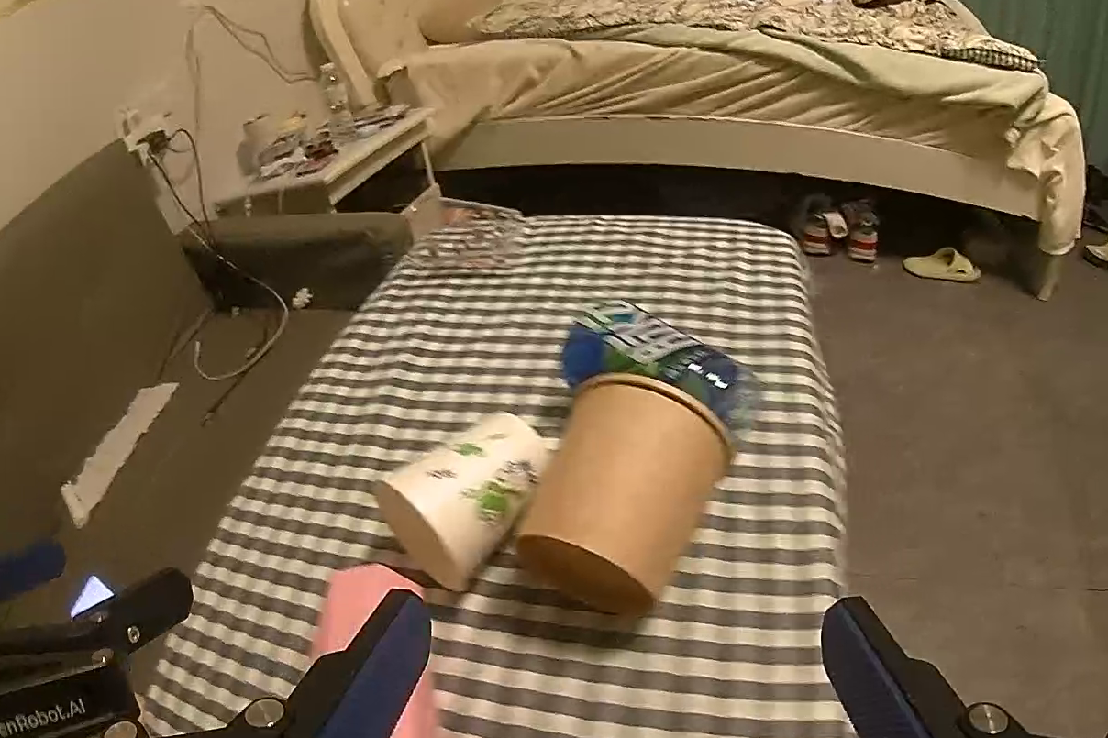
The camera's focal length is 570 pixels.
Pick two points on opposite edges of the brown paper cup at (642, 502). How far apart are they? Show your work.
Real size ≈ 7.1 cm
Endpoints: (554, 457), (694, 529)
Size in pixels = √((694 − 554)² + (529 − 457)²) = 157 px
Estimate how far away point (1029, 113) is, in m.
0.954
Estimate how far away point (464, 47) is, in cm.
126.5
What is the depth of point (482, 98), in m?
1.294
